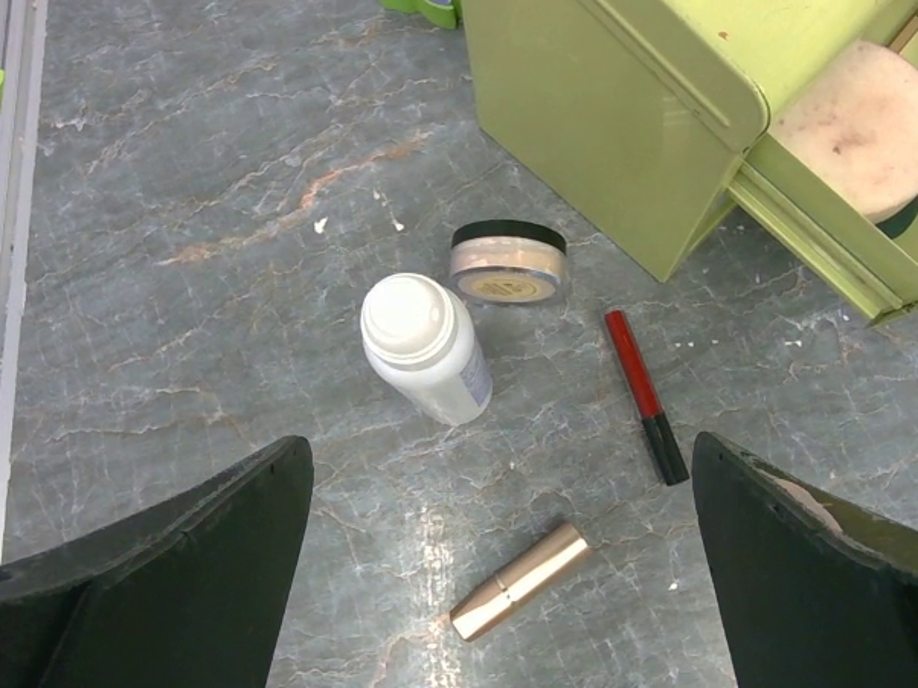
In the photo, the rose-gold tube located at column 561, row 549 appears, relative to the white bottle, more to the right.
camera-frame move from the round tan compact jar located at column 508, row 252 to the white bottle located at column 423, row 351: 3.0 cm to the left, 5.1 cm down and 9.1 cm back
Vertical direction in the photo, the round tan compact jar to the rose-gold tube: down.
